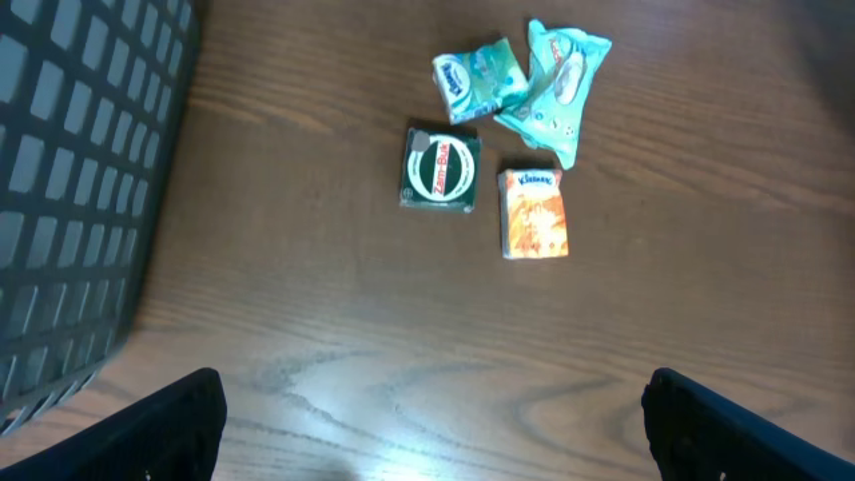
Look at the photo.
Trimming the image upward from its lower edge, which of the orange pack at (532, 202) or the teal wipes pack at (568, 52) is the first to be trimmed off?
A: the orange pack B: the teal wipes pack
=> A: the orange pack
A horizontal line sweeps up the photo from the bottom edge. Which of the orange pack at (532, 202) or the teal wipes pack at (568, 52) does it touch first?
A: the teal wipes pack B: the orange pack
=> B: the orange pack
